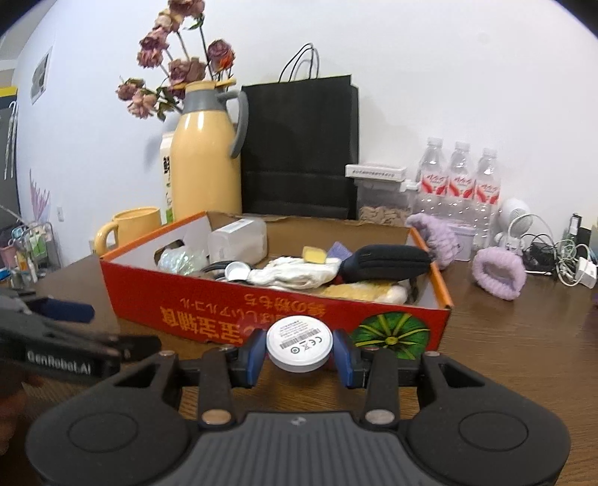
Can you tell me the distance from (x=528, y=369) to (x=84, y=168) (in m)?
1.526

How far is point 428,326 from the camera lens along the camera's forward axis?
17.3 cm

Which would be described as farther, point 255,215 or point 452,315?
point 255,215

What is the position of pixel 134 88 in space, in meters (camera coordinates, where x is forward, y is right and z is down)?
(0.510, -0.428, -0.470)

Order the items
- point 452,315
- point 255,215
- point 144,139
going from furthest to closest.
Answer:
point 144,139, point 255,215, point 452,315

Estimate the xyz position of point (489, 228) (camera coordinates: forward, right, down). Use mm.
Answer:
(497, 412, -89)

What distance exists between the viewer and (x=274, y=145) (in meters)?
0.532

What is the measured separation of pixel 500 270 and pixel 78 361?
45.0 centimetres

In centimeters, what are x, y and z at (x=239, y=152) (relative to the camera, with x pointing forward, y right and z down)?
(45.3, -10.7, -20.7)

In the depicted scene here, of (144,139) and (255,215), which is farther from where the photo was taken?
(144,139)

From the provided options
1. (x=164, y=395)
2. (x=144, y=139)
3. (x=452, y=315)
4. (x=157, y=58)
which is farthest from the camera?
(x=144, y=139)

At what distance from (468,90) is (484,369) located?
0.566 meters

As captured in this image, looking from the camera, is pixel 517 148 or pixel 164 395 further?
pixel 517 148

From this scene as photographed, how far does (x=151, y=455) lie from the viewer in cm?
3.9

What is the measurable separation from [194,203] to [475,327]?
469mm

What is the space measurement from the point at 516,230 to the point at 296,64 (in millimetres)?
620

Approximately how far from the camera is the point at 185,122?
16.57 inches

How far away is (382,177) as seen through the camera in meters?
0.431

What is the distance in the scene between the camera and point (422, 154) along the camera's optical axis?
0.527 metres

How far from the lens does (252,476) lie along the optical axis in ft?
0.126

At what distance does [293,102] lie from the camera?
48.3 cm

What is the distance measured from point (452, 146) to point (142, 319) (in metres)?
0.633

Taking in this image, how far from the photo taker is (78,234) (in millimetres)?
1108
